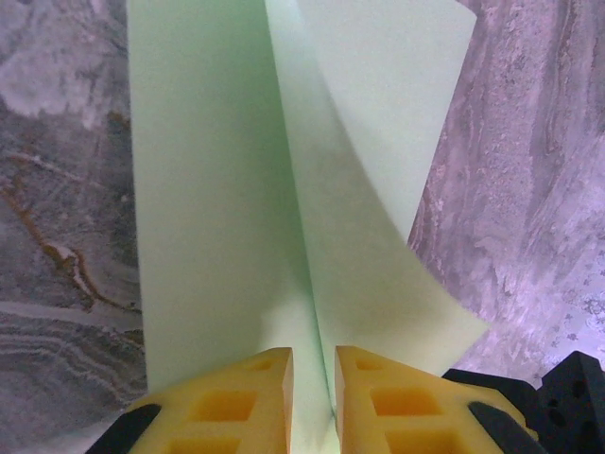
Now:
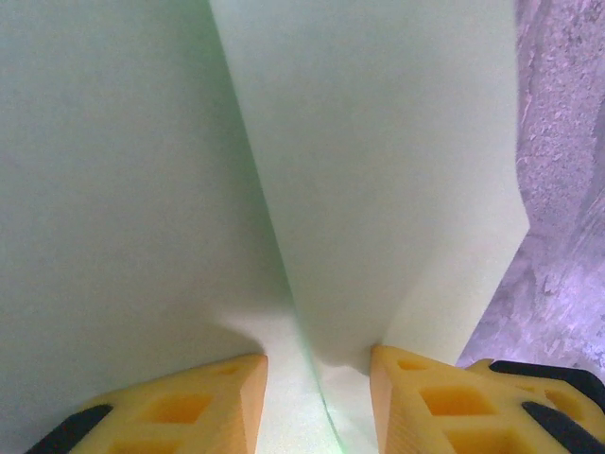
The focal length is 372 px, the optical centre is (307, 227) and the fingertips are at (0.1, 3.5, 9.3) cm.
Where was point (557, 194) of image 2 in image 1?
[507, 201]
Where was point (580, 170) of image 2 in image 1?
[523, 183]
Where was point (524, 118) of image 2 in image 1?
[479, 138]
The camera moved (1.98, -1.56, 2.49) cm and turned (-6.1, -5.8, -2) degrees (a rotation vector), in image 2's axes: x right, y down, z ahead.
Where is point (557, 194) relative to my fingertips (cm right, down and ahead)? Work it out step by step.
Same point in image 1: (507, 201)
Lens distortion: small
Corrected for the turn = (507, 201) rotated by (6.1, 5.8, 2) degrees = (563, 166)
Shift in y = 166 - 194 = -28 px
Pixels from centre = 166 - 227 = -61 px
Depth = (focal length * move down - pixels from centre * move ahead) / shift = (372 * (-1.56) - (-61) * 2.49) / (-28) = (-580.32 - (-151.89)) / (-28) = -428.43 / (-28) = 15.3 cm
Right of the camera = (x - centre x) * depth / focal length = (557 - 307) * 15.3 / 372 = 10.3 cm
Down from the camera = (y - centre y) * depth / focal length = (194 - 227) * 15.3 / 372 = -1.4 cm
From the fingertips = (right, down, depth) - fingertips = (10.3, -1.4, 15.3) - (0.1, 3.5, 9.3) = (10.2, -4.9, 6.0) cm
Between the fingers? no
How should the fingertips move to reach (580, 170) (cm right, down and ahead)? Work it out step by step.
Same point in image 1: (523, 183)
Lens distortion: small
Corrected for the turn = (523, 183) rotated by (6.1, 5.8, 2) degrees = (584, 147)
Shift in y = 147 - 170 = -23 px
Pixels from centre = 147 - 227 = -80 px
Depth = (focal length * move down - pixels from centre * move ahead) / shift = (372 * (-1.56) - (-80) * 2.49) / (-23) = (-580.32 - (-199.2)) / (-23) = -381.12 / (-23) = 16.6 cm
Right of the camera ≈ 12.4 cm
Down from the camera ≈ -2.6 cm
From the fingertips = (right, down, depth) - fingertips = (12.4, -2.6, 16.6) - (0.1, 3.5, 9.3) = (12.3, -6.1, 7.3) cm
Between the fingers? no
